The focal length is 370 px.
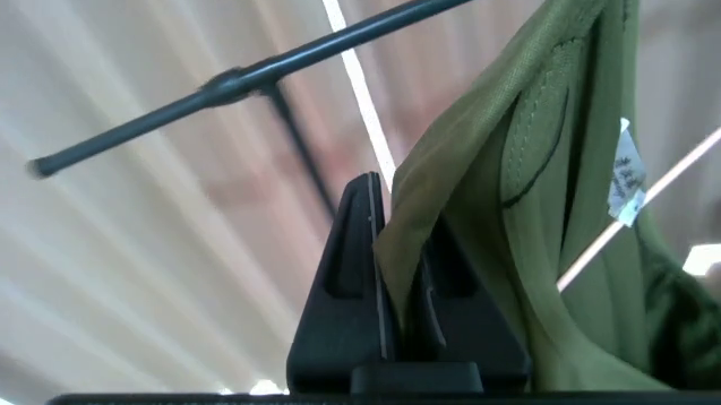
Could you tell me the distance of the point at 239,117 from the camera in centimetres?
75.6

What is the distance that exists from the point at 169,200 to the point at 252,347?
0.591 m

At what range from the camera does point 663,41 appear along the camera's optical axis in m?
0.732

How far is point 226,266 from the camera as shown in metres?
0.975

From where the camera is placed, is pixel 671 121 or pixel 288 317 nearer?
pixel 671 121

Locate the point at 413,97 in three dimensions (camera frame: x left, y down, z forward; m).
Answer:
(-0.111, -0.220, 0.771)

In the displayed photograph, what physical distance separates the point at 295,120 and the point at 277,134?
0.049 metres

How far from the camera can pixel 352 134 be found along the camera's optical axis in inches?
31.92

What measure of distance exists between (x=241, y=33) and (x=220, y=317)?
0.802 metres

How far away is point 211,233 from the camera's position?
0.911 m

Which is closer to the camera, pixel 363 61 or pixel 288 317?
pixel 363 61

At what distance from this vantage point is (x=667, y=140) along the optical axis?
0.854 m

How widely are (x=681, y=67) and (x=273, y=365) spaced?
4.473 ft

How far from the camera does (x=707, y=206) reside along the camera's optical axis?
97.1cm

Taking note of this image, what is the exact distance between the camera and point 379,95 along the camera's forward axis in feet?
2.506

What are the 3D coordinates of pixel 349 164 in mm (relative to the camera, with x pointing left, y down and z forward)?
(26, -87, 843)

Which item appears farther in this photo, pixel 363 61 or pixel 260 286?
pixel 260 286

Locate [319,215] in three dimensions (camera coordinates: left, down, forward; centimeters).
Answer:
(10.1, 3.2, 91.1)

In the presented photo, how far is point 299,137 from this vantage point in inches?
31.22

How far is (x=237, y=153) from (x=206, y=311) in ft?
1.754

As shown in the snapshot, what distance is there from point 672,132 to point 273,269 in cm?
102.9
